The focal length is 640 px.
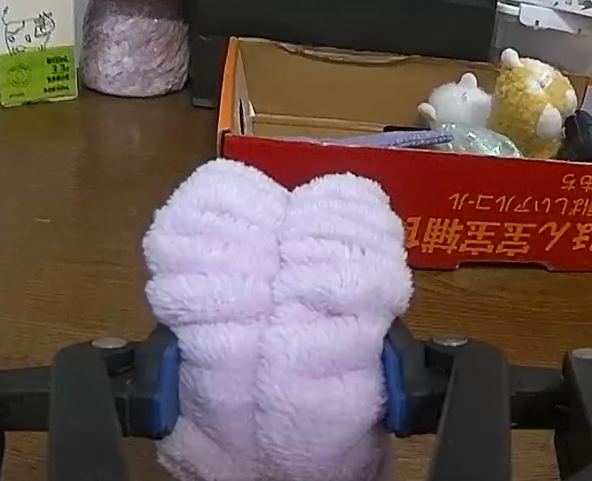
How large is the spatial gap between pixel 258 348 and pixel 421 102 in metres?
0.44

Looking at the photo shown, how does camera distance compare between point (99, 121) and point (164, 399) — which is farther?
point (99, 121)

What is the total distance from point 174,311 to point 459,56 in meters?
0.46

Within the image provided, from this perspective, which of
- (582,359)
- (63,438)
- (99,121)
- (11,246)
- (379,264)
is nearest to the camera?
(63,438)

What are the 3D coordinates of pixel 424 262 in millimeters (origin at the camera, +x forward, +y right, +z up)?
(340, 69, -12)

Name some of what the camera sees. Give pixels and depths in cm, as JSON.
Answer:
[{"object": "red box", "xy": [542, 221], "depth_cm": 33.1}]

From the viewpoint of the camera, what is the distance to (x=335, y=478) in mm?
117

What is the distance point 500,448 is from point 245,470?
0.06 m

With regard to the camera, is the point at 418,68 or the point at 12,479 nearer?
the point at 12,479

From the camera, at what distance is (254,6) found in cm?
51.2

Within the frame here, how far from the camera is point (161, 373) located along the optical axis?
0.360ft

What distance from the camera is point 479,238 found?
1.095 ft

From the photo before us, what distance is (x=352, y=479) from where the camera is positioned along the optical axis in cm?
11.9

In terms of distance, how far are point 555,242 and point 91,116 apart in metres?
0.37

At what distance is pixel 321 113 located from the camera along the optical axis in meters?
0.52

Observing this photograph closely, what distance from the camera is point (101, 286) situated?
0.992 feet

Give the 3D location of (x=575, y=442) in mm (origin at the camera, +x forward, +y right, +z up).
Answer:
(86, 42, -31)

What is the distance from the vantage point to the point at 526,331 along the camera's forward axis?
0.987 ft
